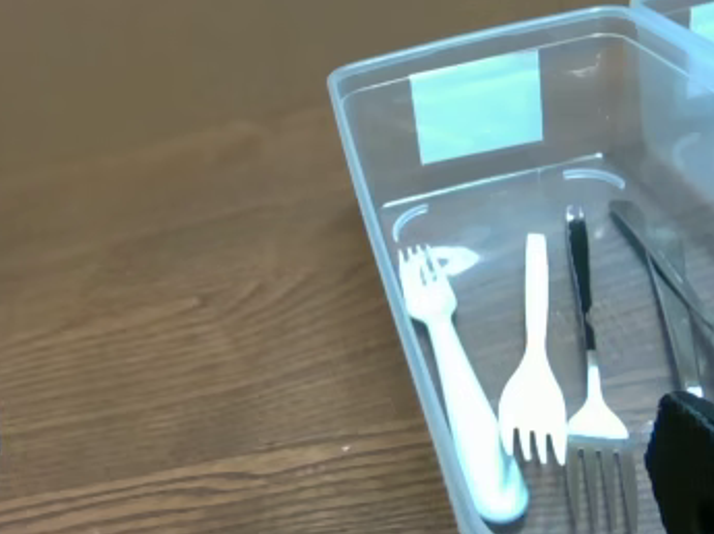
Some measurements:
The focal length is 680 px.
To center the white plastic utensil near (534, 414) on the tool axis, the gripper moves 8.7 centimeters right and 13.9 centimeters down.
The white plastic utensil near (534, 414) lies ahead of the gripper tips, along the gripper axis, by 13.5 centimeters.
